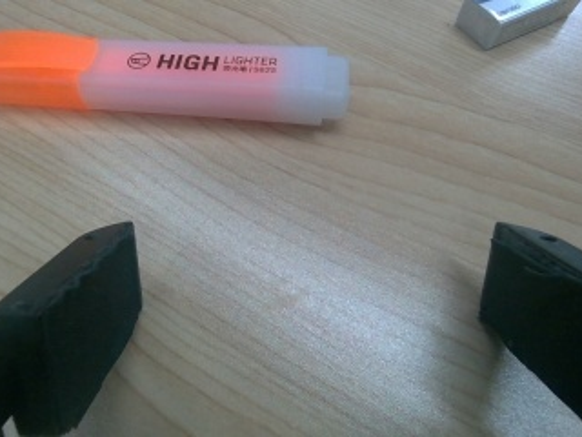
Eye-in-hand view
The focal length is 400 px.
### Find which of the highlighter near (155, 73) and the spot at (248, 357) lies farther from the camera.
highlighter near (155, 73)

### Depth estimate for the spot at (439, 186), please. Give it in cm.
11.7

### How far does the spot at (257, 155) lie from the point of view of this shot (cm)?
12.1

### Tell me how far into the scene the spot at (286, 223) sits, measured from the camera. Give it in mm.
110

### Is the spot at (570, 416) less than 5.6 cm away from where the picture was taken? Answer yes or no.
no

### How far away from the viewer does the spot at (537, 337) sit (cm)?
7.4

